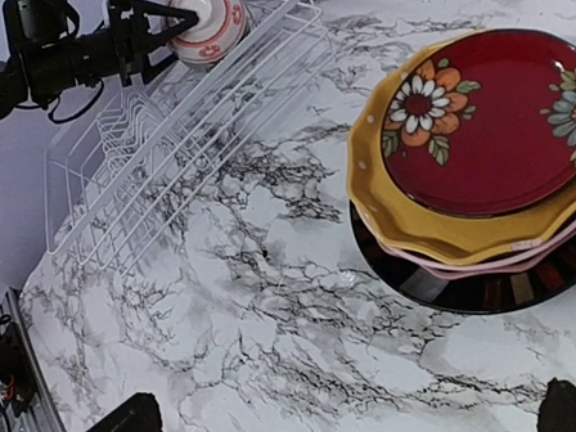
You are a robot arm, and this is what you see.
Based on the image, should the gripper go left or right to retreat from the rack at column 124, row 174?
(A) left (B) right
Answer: B
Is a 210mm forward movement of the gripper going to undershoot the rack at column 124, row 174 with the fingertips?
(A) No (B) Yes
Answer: B
